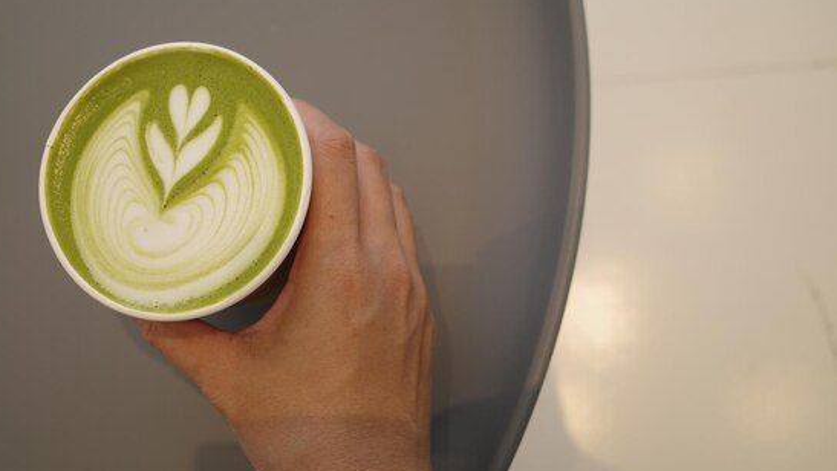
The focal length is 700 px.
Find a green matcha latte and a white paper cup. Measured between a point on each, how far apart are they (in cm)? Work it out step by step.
Green matcha latte: at (175, 181), depth ~ 23.9 cm
White paper cup: at (265, 274), depth ~ 21.9 cm
Offset across the image ~ 4.5 cm
Depth offset = 23.9 - 21.9 = 2.0 cm
Straight-line distance = sqrt(offset across the image**2 + depth offset**2) = sqrt(4.5**2 + 2.0**2) = 4.9 cm
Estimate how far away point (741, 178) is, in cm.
29.5
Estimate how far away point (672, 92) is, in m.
0.309
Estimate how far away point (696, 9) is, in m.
0.316
